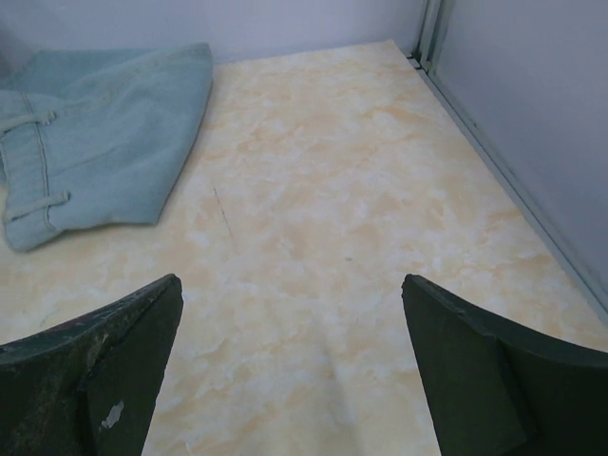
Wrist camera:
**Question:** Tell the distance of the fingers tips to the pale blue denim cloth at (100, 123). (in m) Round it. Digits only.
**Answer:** 0.35

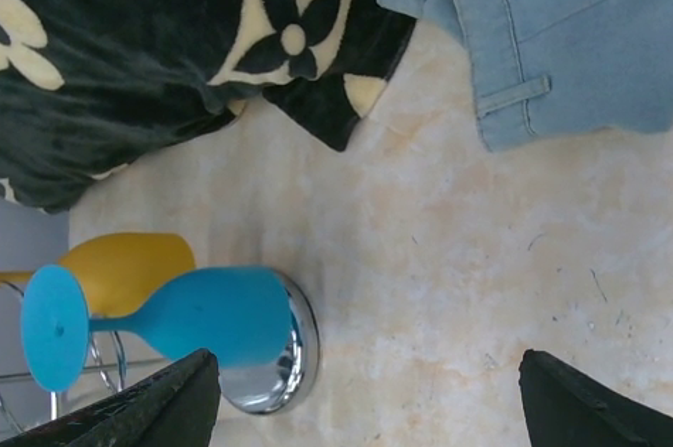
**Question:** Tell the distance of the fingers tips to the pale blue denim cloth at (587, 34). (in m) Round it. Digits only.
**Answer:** 0.31

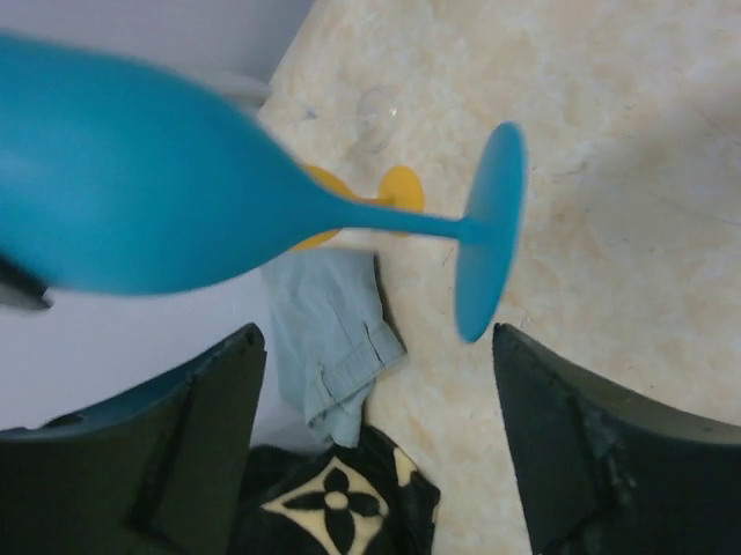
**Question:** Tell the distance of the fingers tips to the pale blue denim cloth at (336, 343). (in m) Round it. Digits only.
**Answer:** 0.43

